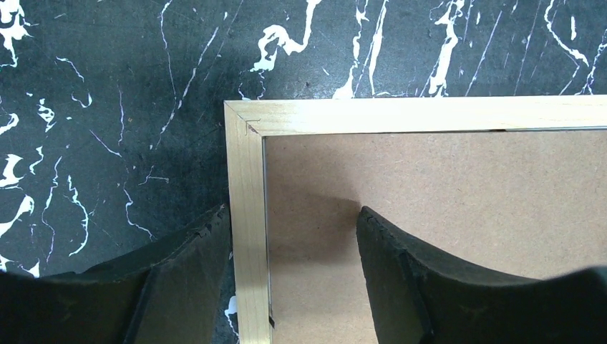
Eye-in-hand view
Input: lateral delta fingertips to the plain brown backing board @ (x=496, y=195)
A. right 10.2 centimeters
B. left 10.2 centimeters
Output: A. right 10.2 centimeters
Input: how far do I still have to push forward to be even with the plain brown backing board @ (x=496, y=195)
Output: 0.9 centimeters
